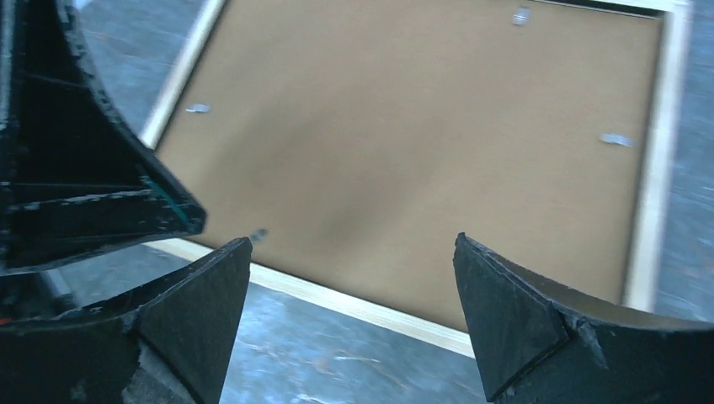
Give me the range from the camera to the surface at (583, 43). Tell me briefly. Approximately 0.326 m.
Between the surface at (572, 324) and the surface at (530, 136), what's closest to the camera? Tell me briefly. The surface at (572, 324), it seems.
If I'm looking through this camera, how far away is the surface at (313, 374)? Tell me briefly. It's 0.284 m away.
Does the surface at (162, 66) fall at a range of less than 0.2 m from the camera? No
